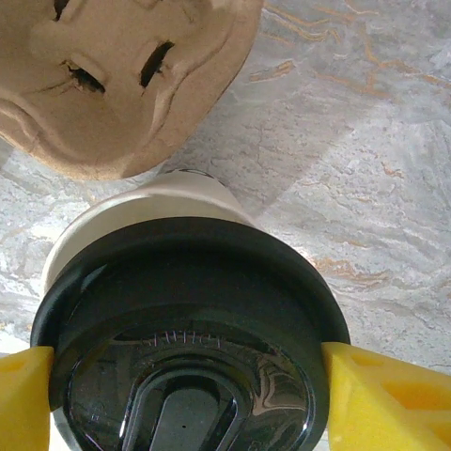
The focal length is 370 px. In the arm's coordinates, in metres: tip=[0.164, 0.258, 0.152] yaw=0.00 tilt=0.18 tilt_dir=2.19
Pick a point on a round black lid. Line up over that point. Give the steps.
Round black lid: pixel (187, 348)
Where the gripper would land: (187, 364)
Gap right in the image ~ 0.001 m
Gap up in the image ~ 0.011 m
Image right, in the arm's axes = (cos(yaw), sin(yaw)) = (cos(0.00), sin(0.00)) = (1.000, 0.000)
Image up, in the arm's axes = (-sin(yaw), cos(yaw)) = (0.000, 1.000)
Move = gap right * image right + gap up * image up = 0.001 * (1.000, 0.000) + 0.011 * (0.000, 1.000) = (0.001, 0.011) m
Target = tip + move = (0.164, 0.258) + (0.001, 0.011) = (0.165, 0.269) m
Length of the move = sqrt(0.001**2 + 0.011**2) = 0.011 m
Lined up already (within 0.02 m)? 0.011 < 0.02, so yes
